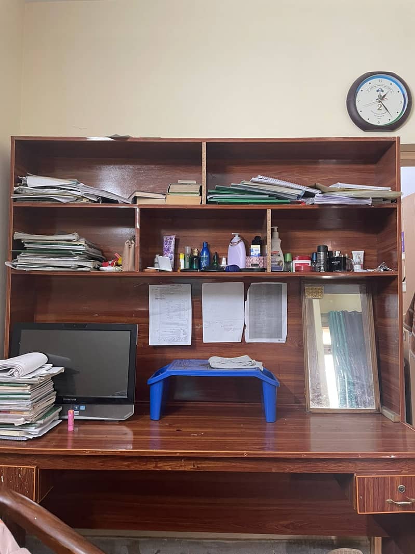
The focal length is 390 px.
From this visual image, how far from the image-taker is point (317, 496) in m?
1.86

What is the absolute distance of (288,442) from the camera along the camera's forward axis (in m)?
1.42

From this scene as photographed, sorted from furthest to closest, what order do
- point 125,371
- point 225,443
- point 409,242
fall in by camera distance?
point 409,242
point 125,371
point 225,443

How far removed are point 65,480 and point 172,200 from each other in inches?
56.1

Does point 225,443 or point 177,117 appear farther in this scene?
point 177,117

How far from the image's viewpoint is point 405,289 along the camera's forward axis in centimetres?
290

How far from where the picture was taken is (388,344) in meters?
1.76

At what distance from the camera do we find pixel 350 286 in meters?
1.90

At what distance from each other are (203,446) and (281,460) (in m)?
0.27

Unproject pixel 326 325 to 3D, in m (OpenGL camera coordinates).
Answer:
(0.57, -0.23, -1.88)

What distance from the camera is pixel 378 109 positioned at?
1934 mm

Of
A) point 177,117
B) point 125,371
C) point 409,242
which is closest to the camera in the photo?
point 125,371

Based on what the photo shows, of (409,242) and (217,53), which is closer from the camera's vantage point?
(217,53)

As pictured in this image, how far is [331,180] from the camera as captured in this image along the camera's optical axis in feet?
6.31

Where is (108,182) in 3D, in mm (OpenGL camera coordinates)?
(-492, 470, -1955)

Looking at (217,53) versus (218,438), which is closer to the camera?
(218,438)

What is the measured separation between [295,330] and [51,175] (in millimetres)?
1425

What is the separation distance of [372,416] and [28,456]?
1.40m

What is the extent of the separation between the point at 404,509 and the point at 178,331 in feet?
3.68

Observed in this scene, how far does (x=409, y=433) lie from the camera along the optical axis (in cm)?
152

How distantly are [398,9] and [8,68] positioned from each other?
1.92 metres

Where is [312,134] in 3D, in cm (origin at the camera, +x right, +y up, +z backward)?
(52, 70, -194)

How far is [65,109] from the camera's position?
1.99m
